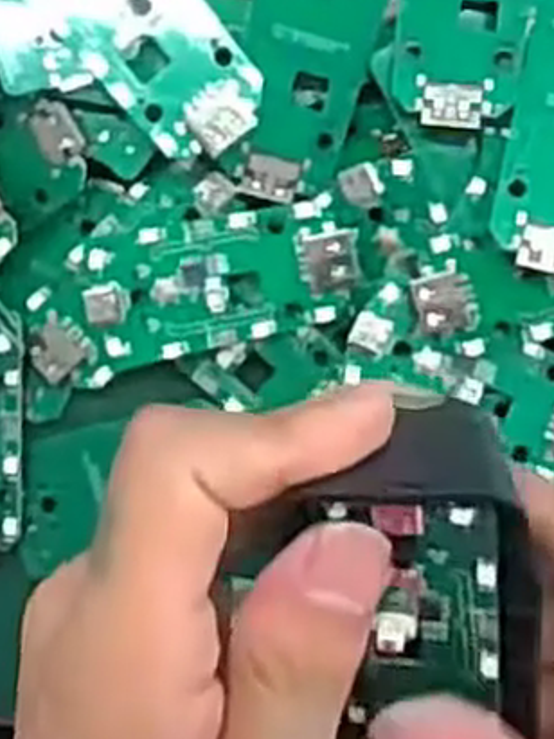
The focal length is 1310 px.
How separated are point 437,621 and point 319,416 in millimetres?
45

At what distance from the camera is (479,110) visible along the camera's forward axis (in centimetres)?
29.5

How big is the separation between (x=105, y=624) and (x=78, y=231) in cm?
13.1

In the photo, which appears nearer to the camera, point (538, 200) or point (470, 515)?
point (470, 515)

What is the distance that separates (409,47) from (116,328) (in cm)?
9.6

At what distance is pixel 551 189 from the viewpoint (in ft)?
0.951

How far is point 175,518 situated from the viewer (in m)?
0.214

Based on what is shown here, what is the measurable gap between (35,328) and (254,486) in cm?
12.2

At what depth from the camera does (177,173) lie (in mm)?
317

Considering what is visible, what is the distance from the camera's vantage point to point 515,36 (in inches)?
11.67

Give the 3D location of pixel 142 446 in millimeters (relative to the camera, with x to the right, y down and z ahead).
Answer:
(-22, 12, 218)

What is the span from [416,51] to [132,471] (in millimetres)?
135

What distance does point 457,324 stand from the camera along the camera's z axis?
1.000 ft

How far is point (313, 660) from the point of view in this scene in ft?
0.738

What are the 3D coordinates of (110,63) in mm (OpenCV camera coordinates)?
(-38, -70, 294)

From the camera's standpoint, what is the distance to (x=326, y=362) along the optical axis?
0.315m

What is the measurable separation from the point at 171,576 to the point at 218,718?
28 millimetres

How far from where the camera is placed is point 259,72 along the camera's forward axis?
29.8 centimetres

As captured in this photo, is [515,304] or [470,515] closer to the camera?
[470,515]

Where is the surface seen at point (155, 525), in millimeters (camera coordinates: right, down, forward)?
(-20, 25, 215)
